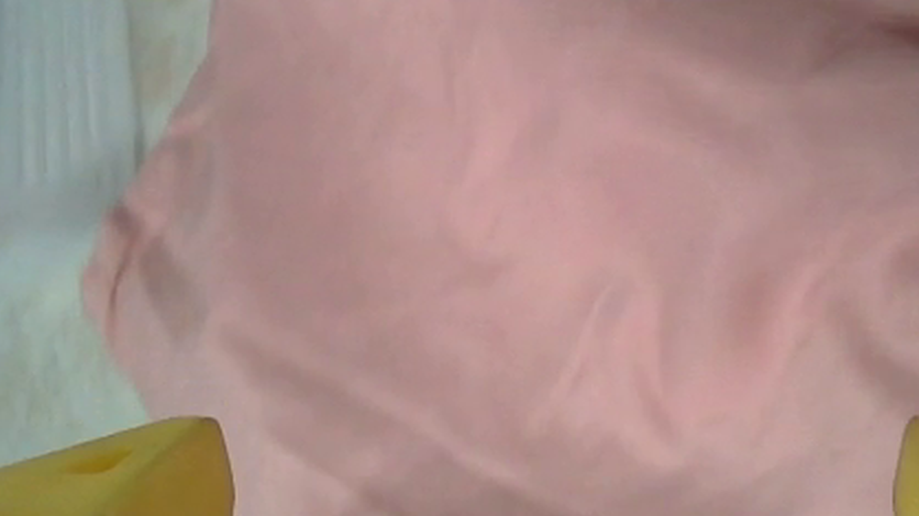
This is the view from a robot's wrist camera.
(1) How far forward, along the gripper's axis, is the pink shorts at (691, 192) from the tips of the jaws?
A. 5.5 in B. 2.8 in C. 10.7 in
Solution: A
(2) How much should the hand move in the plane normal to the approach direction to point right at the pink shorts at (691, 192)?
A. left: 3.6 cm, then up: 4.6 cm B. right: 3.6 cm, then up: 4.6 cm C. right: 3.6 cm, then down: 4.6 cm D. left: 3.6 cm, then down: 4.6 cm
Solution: C
